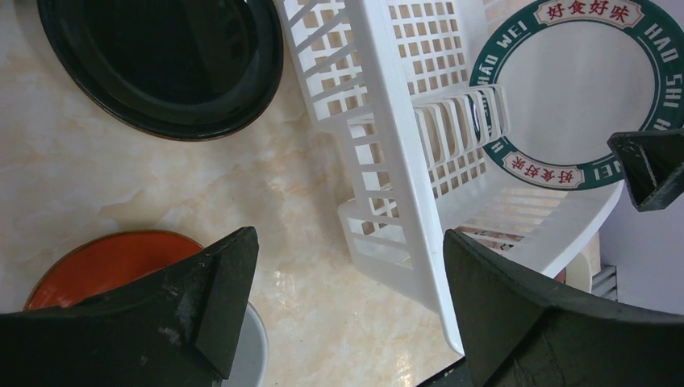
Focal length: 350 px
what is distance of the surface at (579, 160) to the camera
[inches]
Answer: Maybe 14.9 in.
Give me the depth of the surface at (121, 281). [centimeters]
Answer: Around 22.6 cm.
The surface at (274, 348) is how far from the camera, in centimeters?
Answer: Maybe 30.2 cm.
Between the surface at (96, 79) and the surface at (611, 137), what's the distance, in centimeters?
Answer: Roughly 39.8 cm in a straight line.
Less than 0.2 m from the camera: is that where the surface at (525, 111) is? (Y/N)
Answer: N
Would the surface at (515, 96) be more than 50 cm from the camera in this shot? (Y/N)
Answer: N
